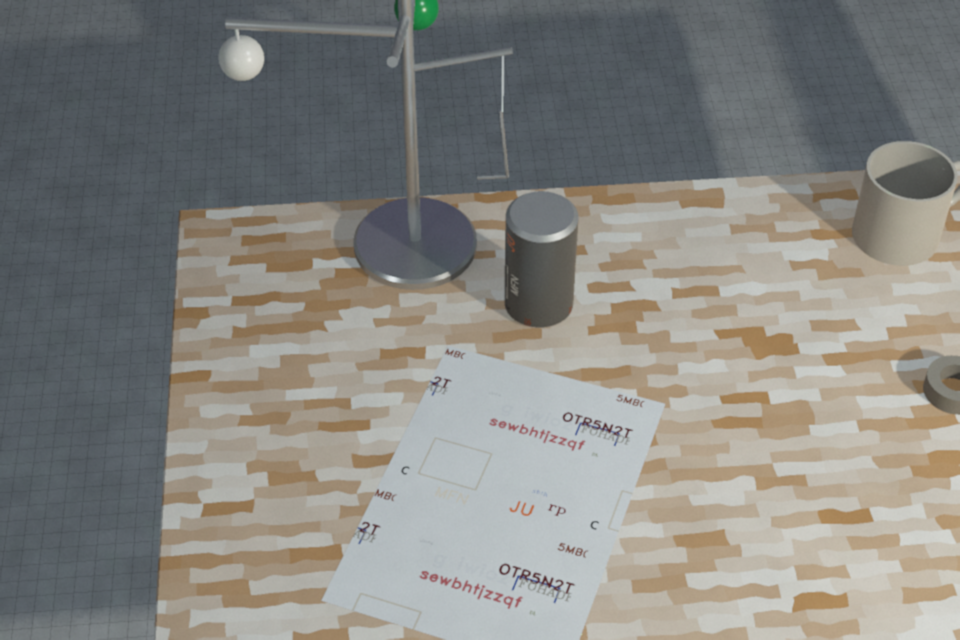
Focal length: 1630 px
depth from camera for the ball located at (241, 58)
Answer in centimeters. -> 142
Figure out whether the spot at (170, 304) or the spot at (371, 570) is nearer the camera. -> spot at (371, 570)
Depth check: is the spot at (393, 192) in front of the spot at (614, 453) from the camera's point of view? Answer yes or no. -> No
